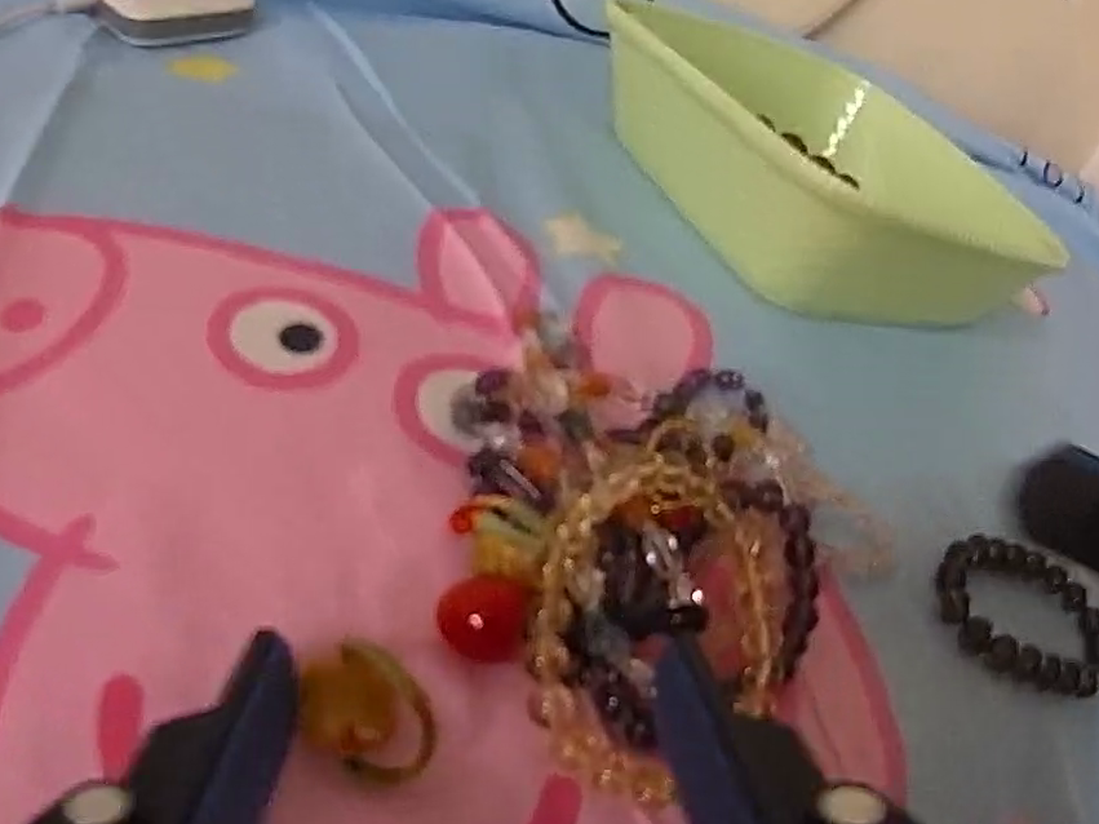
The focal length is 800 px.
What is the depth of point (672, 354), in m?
0.21
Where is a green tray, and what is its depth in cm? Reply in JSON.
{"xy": [784, 203], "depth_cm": 21.6}
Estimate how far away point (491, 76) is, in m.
0.31
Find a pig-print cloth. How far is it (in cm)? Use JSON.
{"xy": [71, 553], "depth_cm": 12.9}
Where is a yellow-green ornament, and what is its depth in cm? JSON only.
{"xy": [362, 713], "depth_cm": 12.3}
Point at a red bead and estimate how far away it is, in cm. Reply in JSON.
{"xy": [481, 619], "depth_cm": 13.5}
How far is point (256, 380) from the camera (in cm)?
16.7
